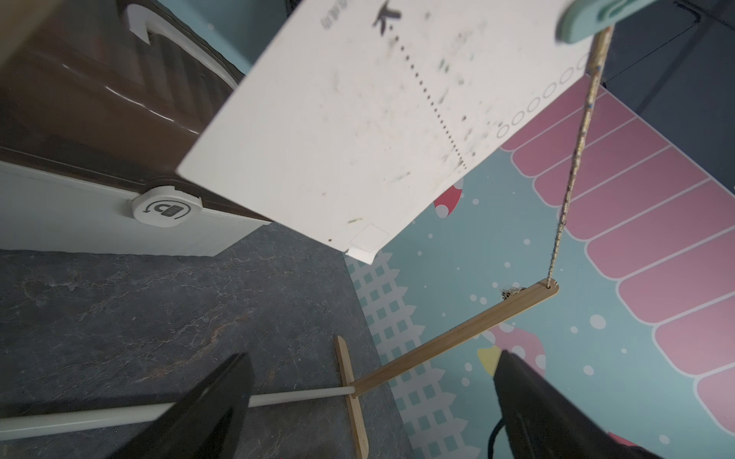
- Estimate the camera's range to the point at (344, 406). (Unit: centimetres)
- It's roughly 52.9 centimetres from the lens.
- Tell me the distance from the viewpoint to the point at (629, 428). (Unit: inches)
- The camera is 21.8 inches from the point at (629, 428).
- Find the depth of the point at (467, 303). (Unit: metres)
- 0.749 metres from the camera.
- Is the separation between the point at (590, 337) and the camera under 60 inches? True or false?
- True.
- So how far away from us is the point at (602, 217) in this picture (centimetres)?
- The camera is 66.0 centimetres from the point at (602, 217).
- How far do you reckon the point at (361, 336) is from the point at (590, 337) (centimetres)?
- Estimated: 56.9 centimetres.
